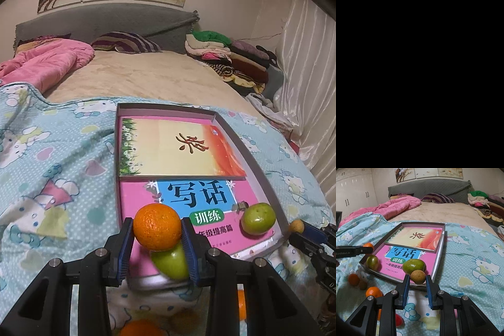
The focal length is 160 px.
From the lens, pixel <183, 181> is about 8.7 inches away.
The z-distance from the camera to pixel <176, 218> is 4.4 inches.
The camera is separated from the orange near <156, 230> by 3.9 inches.
